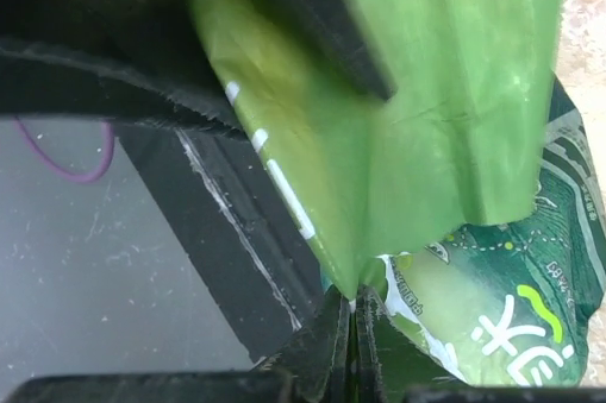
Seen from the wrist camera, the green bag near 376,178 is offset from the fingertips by 0.7 centimetres to the right.
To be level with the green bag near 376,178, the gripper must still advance 2.2 centimetres.
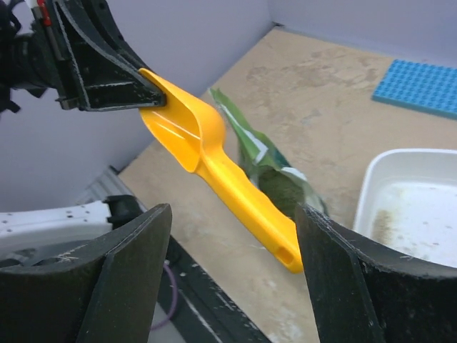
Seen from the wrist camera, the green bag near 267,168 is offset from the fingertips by 4.3 centimetres to the right.
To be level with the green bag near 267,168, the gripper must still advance 15.4 centimetres.
